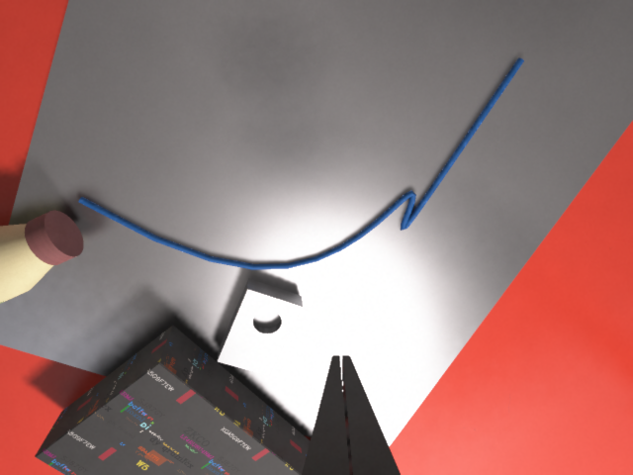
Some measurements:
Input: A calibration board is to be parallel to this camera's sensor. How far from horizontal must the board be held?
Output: 24°.
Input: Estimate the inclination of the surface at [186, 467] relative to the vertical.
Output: 90°.
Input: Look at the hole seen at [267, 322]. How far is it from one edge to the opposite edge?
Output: 2.0 cm.
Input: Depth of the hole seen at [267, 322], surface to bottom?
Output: 0.8 cm.
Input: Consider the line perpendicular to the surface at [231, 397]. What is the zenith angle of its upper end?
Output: 90°.
